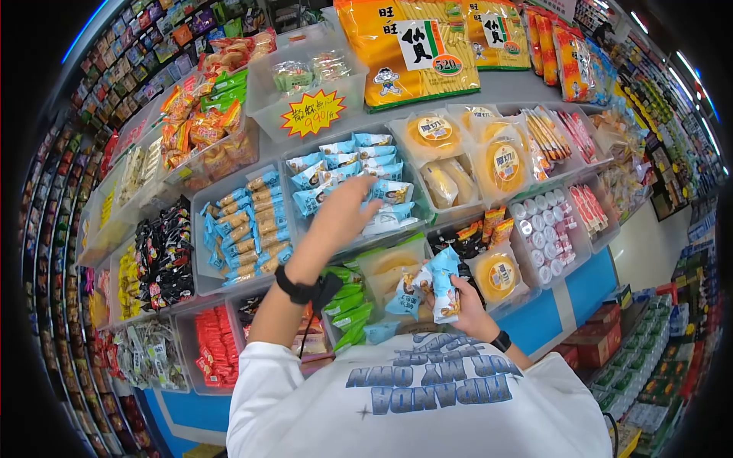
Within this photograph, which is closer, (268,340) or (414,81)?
(268,340)

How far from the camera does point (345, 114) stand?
1.833 ft

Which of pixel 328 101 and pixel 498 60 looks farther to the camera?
pixel 498 60

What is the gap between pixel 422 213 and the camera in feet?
1.921

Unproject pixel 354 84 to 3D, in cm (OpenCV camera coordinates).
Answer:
(-6.0, -38.7, 50.5)

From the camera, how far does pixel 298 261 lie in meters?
0.320

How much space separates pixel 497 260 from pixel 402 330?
0.329 m

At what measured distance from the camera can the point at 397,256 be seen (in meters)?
0.531

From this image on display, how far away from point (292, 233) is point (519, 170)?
54.5 centimetres

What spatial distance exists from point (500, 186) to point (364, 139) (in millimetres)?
347

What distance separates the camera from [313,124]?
1.628 feet

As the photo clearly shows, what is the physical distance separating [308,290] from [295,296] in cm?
2.1

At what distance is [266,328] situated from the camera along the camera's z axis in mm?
325

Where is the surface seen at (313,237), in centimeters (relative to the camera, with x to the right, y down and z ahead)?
(-9.1, 0.2, 32.0)

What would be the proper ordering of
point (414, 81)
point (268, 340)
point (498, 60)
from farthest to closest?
point (498, 60) > point (414, 81) > point (268, 340)

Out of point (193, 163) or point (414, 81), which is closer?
point (193, 163)

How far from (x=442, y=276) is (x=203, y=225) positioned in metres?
0.620

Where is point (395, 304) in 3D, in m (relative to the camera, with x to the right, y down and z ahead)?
(0.036, 0.139, 0.470)

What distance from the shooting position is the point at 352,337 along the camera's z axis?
0.537m

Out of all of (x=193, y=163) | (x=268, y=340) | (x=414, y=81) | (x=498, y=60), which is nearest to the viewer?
(x=268, y=340)

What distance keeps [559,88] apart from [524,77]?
8.20 inches

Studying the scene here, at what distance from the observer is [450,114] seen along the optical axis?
52.7cm

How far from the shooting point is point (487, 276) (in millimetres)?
592
